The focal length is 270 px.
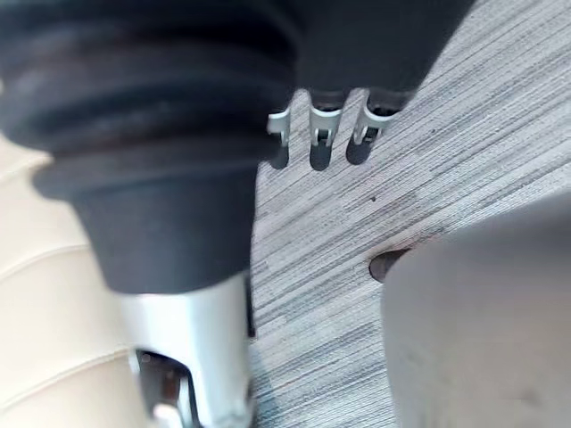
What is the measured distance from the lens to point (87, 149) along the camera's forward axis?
0.051m

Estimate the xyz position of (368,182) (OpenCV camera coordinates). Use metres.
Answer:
(0.202, -0.094, 0.597)

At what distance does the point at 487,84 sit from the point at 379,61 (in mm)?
650

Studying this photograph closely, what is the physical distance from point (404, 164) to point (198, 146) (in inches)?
23.91

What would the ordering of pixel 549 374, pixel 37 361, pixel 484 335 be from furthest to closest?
pixel 37 361, pixel 484 335, pixel 549 374

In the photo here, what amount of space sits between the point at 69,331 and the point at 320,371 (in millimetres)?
462

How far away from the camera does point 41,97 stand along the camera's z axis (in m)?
0.048

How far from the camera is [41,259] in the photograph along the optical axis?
1.440 ft

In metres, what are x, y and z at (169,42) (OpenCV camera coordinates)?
(-0.016, -0.027, 0.040)

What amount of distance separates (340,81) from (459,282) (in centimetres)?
15.2

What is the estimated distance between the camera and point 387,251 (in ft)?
1.819

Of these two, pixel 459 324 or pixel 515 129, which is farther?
pixel 515 129

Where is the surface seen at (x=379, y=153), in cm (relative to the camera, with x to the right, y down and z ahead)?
(22.6, -15.8, 59.7)

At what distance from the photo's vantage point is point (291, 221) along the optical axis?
2.181 feet

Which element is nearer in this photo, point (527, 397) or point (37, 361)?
point (527, 397)

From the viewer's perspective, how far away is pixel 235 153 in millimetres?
49

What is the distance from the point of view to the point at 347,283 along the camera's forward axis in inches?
22.74

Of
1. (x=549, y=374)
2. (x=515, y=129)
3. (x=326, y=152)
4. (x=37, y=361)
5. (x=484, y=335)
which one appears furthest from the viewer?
(x=515, y=129)

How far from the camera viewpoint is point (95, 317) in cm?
40.5

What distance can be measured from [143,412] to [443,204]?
2.013ft

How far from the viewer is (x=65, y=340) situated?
0.386m

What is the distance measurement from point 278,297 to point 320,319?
11.2cm

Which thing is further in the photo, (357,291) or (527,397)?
(357,291)
